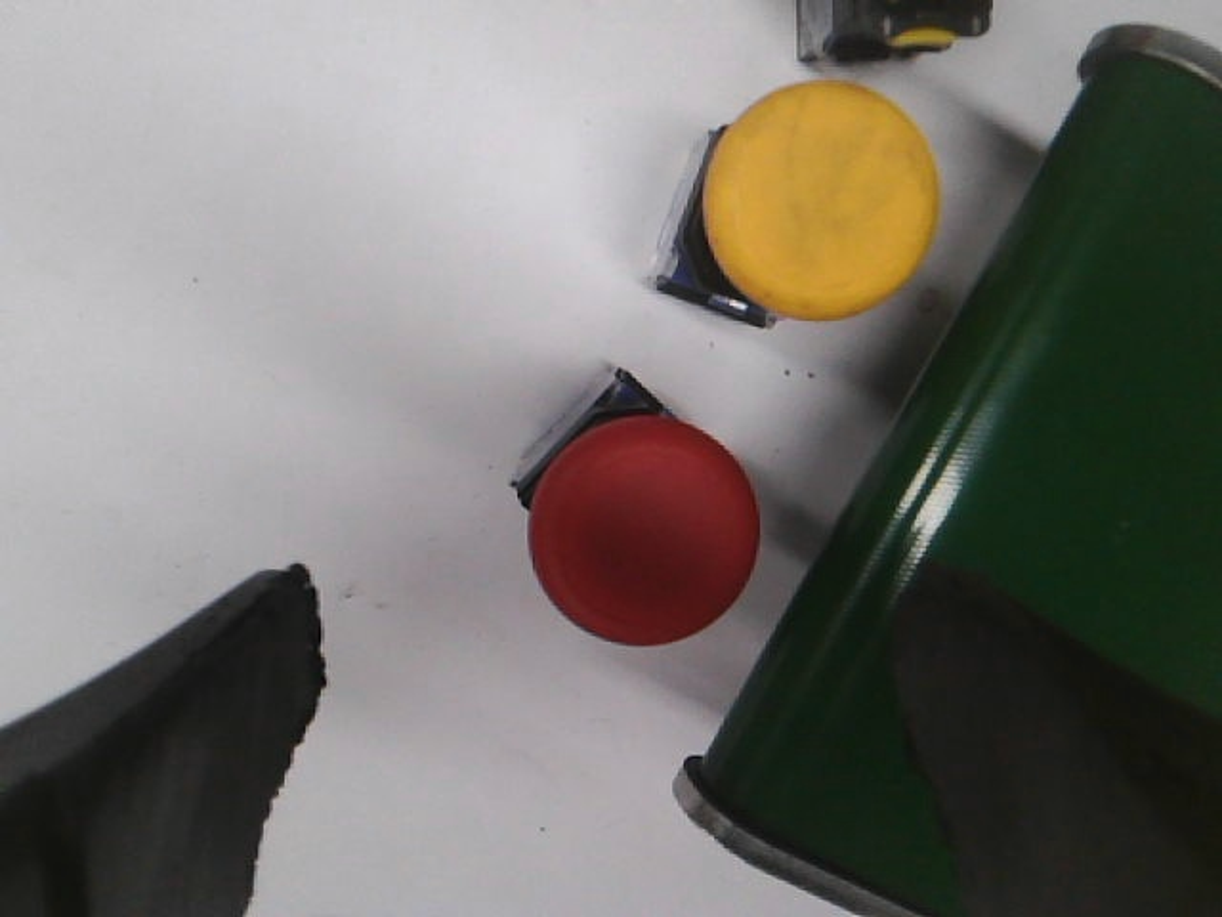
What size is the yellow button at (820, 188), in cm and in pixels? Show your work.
Actual span ≈ 3.7 cm
Endpoints: (820, 81), (820, 318)
Span in the image = 318 − 81 = 237 px
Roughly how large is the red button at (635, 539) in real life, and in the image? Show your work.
Actual span ≈ 3.7 cm
Endpoints: (563, 611), (724, 451)
Span in the image = √((724 − 563)² + (611 − 451)²) = 227 px
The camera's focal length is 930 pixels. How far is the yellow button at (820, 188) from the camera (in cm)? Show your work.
Distance = focal length × actual span / span in the image = 930 × 3.7 / 237 = 14.5 cm
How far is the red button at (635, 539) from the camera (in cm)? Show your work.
Distance = focal length × actual span / span in the image = 930 × 3.7 / 227 = 15.2 cm
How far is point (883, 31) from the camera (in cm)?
18.5
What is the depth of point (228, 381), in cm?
21.5
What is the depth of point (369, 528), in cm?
22.2
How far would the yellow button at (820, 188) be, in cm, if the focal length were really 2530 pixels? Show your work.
Distance = focal length × actual span / span in the image = 2530 × 3.7 / 237 = 39.5 cm
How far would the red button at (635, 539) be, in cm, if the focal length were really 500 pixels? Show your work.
Distance = focal length × actual span / span in the image = 500 × 3.7 / 227 = 8.1 cm
